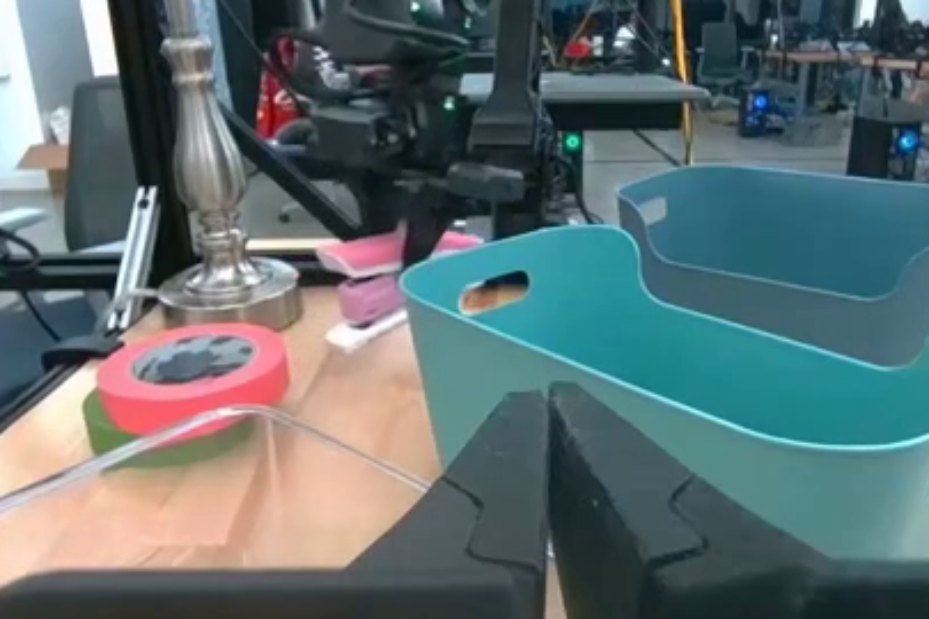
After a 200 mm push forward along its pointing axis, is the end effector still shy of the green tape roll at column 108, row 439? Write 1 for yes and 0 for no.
1
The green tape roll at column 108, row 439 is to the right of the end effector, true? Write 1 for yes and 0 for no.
0
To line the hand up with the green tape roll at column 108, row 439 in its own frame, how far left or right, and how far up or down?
left by 237 mm and down by 191 mm
